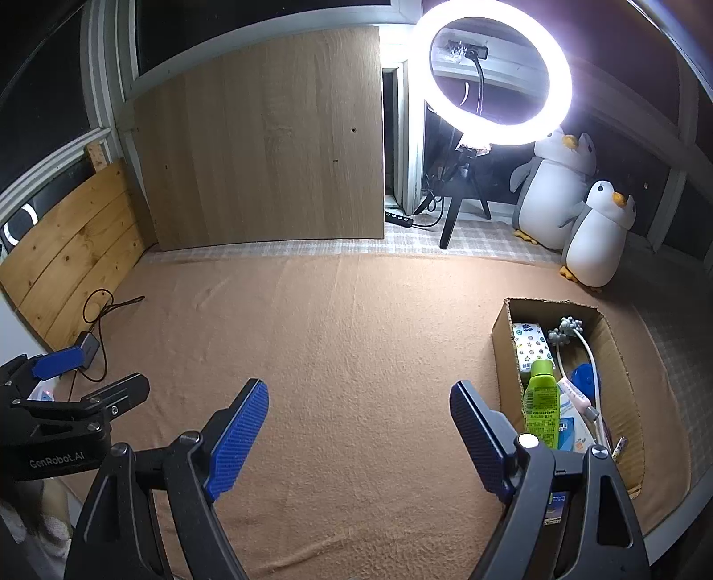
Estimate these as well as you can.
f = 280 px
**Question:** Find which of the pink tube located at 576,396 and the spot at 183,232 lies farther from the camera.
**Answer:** spot at 183,232

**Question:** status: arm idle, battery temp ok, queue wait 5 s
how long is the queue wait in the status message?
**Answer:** 5 seconds

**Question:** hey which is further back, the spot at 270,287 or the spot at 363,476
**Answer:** spot at 270,287

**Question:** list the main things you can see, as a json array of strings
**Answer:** ["robot grippers", "ring light", "penguin plush toys", "cardboard box", "green bottle", "wooden boards", "brown cloth", "black cable"]

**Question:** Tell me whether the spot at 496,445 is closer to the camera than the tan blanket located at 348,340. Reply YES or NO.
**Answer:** YES

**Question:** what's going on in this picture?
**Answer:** robot grippers reach over a surface covered in brown cloth, with a box of small items, a lit lamp and two soft toys around it.

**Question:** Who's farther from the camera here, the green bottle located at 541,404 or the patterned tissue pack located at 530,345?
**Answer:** patterned tissue pack

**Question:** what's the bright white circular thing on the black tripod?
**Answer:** it's a ring light that's switched on.

